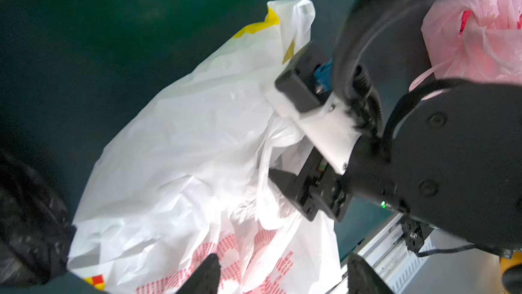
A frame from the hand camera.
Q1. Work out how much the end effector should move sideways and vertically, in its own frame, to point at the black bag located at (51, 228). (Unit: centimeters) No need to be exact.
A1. Go 18 cm left and 3 cm down.

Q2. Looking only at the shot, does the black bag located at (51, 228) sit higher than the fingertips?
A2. Yes.

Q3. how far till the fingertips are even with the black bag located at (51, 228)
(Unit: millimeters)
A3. 51 mm forward.

